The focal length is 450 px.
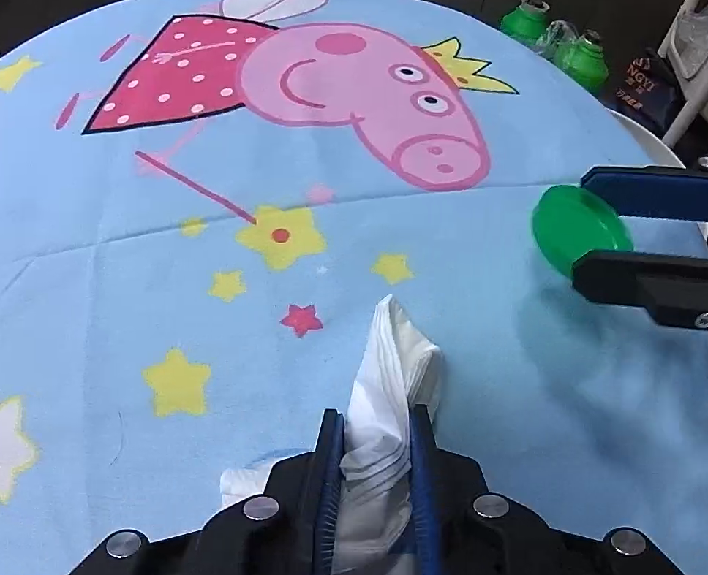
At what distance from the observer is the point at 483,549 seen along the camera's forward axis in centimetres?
6.8

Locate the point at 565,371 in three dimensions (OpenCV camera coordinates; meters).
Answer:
(0.075, 0.029, 0.144)

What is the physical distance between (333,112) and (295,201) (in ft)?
0.193

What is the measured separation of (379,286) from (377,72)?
133 millimetres

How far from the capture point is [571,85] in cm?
23.9

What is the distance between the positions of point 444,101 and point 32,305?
0.690ft

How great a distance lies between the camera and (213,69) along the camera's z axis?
21.9cm

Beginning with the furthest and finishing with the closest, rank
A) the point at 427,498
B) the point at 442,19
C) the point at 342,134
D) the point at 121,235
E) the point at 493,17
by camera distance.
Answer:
the point at 493,17, the point at 442,19, the point at 342,134, the point at 121,235, the point at 427,498

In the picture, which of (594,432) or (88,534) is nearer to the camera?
(88,534)

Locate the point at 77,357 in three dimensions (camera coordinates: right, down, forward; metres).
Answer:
(-0.097, 0.023, 0.135)

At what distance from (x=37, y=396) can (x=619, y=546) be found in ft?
0.567

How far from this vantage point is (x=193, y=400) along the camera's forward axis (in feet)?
0.434

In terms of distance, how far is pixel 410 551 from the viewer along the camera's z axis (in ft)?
0.370

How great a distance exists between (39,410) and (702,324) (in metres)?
0.207

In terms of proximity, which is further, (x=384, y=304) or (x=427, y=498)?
(x=384, y=304)

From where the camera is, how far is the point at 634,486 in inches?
4.82

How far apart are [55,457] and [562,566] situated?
0.147 m

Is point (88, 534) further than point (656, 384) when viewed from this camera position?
No

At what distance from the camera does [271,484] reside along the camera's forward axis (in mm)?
89

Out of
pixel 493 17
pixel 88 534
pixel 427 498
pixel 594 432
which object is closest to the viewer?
pixel 427 498

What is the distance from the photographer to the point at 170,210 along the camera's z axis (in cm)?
16.8

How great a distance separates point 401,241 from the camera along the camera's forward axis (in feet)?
0.548

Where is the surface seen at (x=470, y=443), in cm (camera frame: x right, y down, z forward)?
(3.6, 4.8, 13.0)
